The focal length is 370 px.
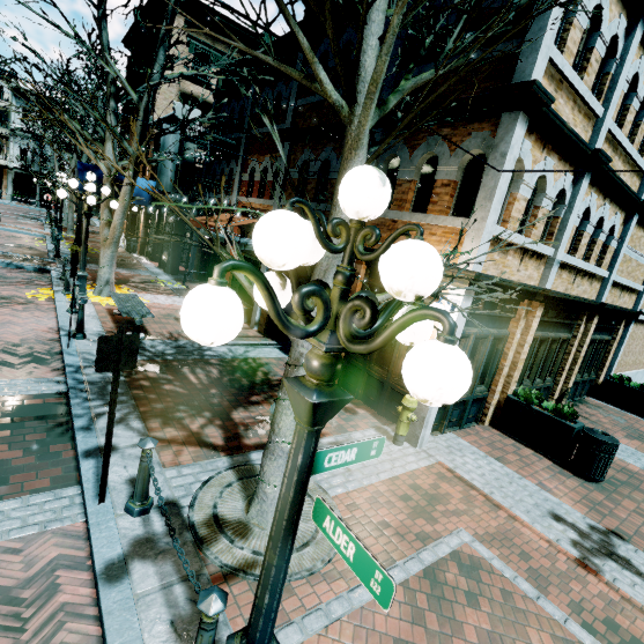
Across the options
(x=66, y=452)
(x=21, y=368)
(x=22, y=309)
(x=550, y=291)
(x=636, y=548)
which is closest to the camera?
(x=66, y=452)

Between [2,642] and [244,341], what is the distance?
815cm

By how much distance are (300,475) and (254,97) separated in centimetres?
1560

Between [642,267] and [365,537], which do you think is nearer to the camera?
[365,537]

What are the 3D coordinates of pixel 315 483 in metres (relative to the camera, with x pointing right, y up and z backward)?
(-0.10, -2.30, -5.27)

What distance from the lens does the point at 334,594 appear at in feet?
12.2

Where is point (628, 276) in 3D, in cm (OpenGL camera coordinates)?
(974, 144, -1177)

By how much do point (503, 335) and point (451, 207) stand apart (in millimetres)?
3225

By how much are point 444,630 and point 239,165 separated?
15063mm

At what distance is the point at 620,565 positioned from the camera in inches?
200

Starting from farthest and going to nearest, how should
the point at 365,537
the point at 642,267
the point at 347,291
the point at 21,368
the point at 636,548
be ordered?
the point at 642,267 > the point at 21,368 > the point at 636,548 > the point at 365,537 > the point at 347,291

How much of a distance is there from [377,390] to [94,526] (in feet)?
18.6

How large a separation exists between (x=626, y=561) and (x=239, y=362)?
7794 millimetres

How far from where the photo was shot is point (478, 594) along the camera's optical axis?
13.5ft

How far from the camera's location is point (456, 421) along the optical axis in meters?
8.27

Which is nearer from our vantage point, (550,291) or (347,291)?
(347,291)

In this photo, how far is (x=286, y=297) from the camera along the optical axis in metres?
2.27

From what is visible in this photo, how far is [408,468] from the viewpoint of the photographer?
6214 mm

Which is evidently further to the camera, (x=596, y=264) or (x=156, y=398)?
(x=596, y=264)

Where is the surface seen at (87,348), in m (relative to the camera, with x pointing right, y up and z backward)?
(-5.03, -0.57, -7.92)

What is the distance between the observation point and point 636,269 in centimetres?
1204

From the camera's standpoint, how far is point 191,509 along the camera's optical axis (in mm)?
4324

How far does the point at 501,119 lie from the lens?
232 inches
